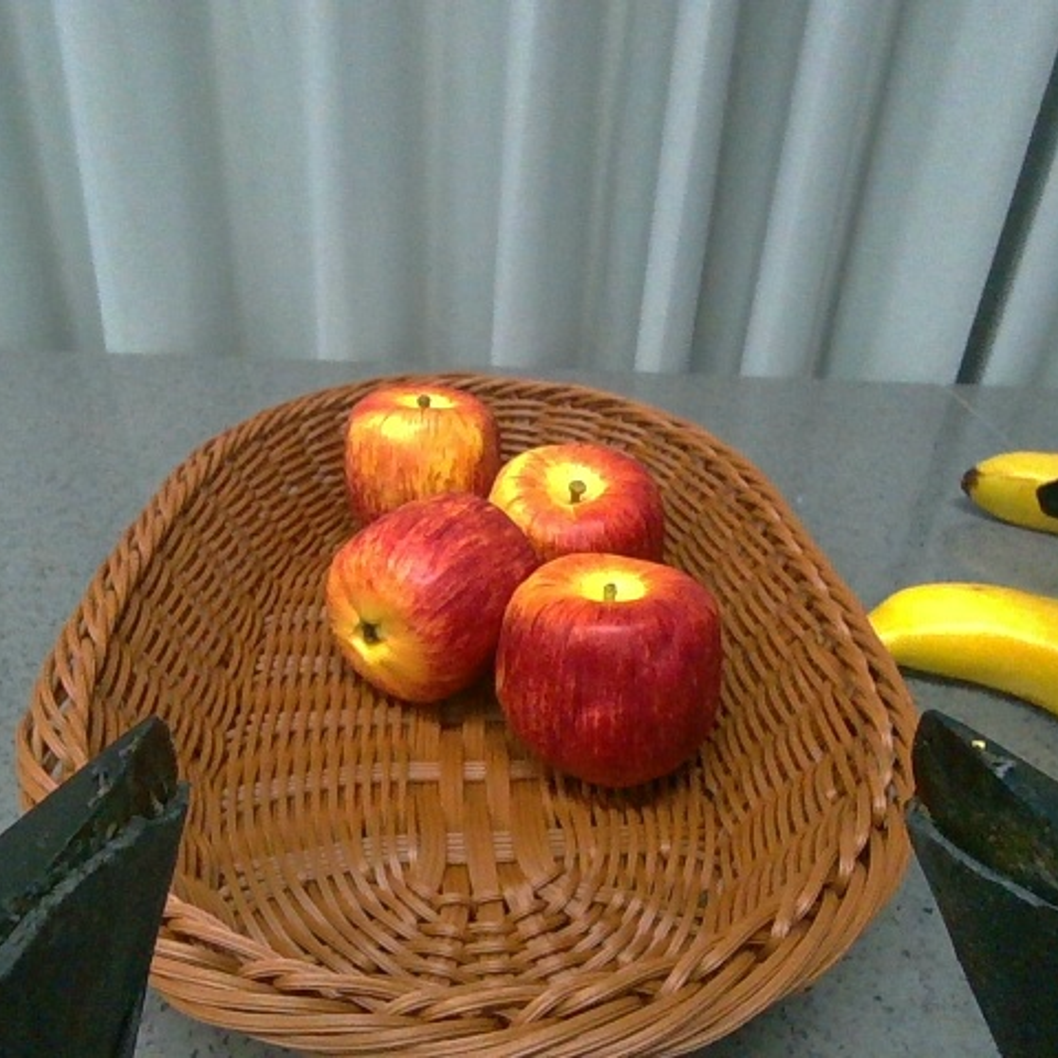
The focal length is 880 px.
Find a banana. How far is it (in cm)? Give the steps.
Pixel: (1050, 651)
Endpoints: (1012, 695), (1054, 599)
Size in pixels = sqrt((1054 - 1012)**2 + (695 - 599)**2) = 105 px
Actual size ~ 4.0 cm
Depth = focal length * actual size / size in pixels = 880 * 4.0 / 105 = 33.5 cm
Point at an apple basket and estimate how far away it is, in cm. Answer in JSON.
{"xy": [393, 887], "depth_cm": 24.7}
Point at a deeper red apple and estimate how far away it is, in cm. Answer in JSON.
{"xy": [578, 497], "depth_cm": 32.9}
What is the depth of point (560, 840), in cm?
26.2
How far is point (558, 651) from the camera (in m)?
0.25
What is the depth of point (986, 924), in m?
0.09
